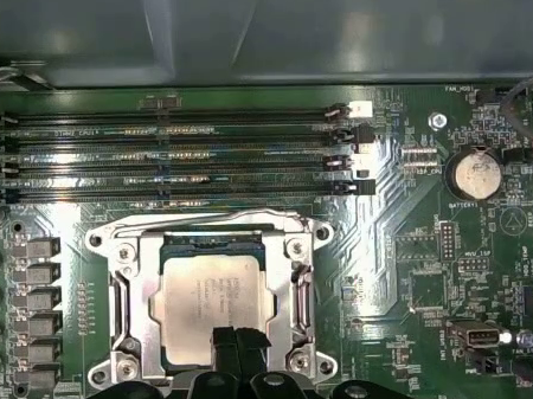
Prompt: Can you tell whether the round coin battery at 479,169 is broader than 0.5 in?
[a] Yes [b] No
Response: a

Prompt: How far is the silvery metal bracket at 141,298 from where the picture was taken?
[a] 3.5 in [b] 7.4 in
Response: b

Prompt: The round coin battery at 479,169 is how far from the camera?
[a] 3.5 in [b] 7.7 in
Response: b

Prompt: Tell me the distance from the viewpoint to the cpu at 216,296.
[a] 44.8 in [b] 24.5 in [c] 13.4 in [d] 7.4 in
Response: d

